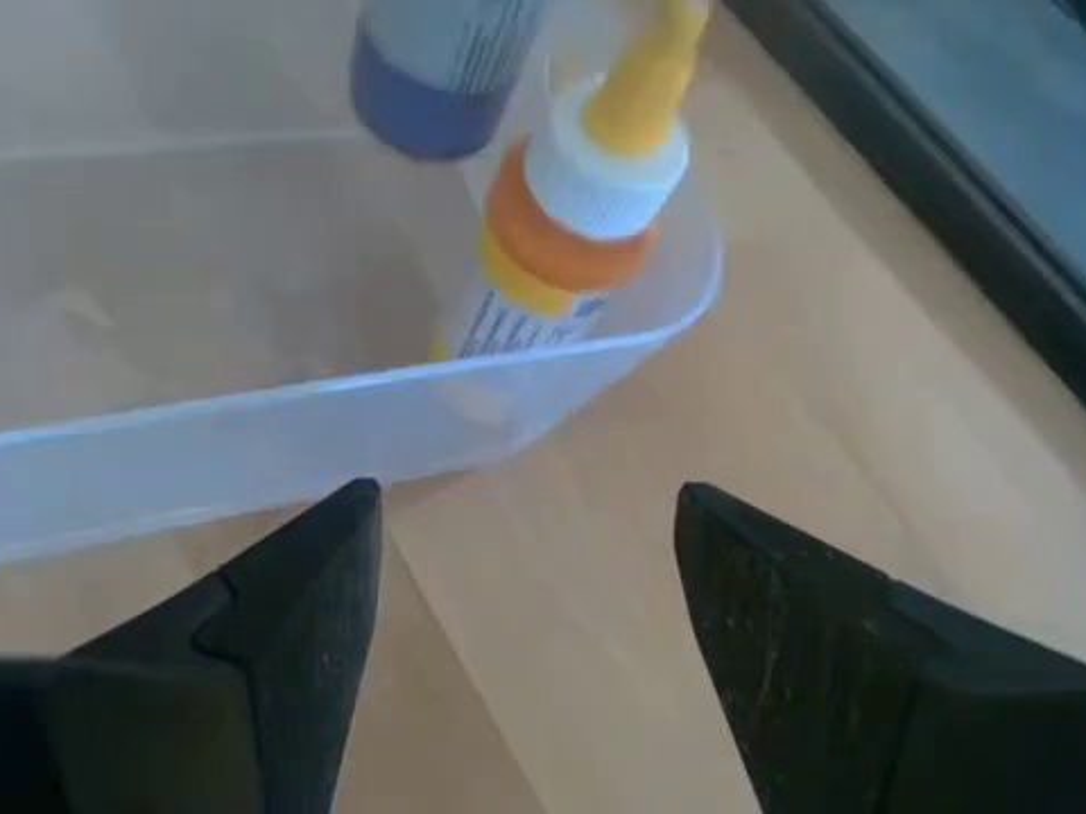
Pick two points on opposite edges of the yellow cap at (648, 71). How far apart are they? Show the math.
True size ≈ 1.1 cm
Opposite edges: (624, 55), (681, 94)
Apparent size = √((681 - 624)² + (94 - 55)²) = 69 px
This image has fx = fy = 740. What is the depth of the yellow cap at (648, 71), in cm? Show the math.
Distance = focal length × true size / apparent size = 740 × 1.1 / 69 = 11.8 cm
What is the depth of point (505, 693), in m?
0.180
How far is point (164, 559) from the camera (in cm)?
17.8
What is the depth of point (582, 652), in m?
0.188
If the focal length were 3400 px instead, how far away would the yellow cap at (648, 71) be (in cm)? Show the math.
Distance = focal length × true size / apparent size = 3400 × 1.1 / 69 = 54.2 cm
